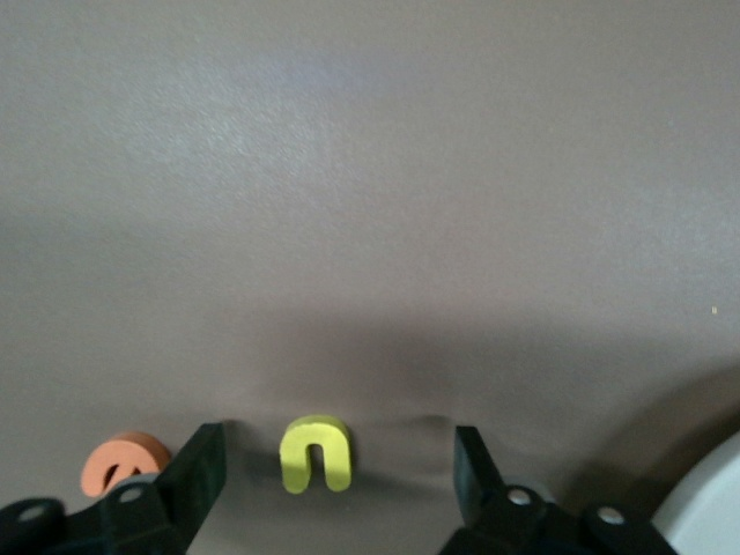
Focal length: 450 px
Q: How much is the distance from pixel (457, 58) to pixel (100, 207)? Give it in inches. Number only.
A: 5.1
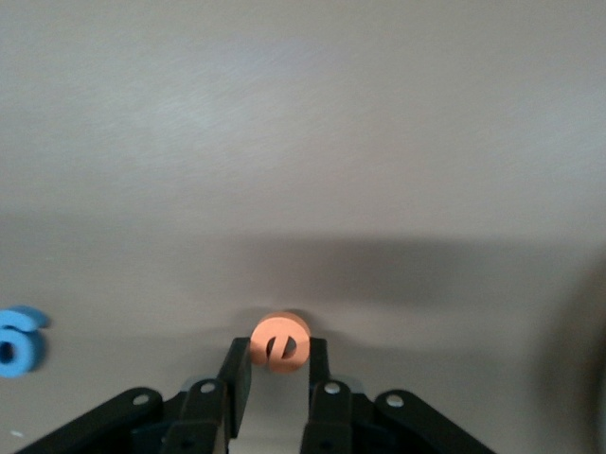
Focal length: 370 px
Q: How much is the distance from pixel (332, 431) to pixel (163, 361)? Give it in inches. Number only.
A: 4.6
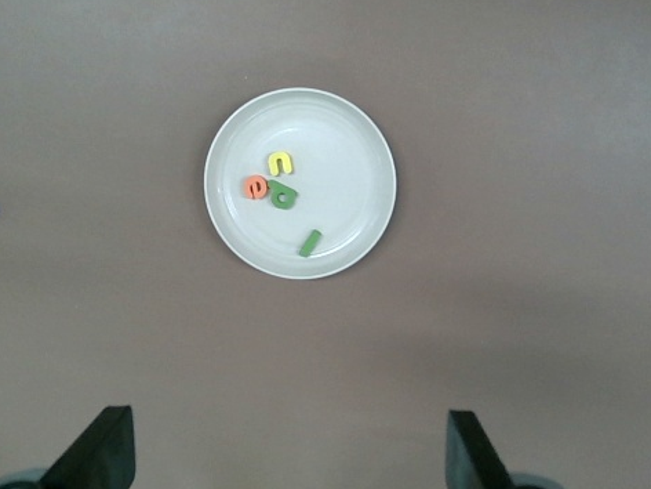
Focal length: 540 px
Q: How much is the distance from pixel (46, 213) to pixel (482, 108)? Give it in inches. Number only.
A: 19.1
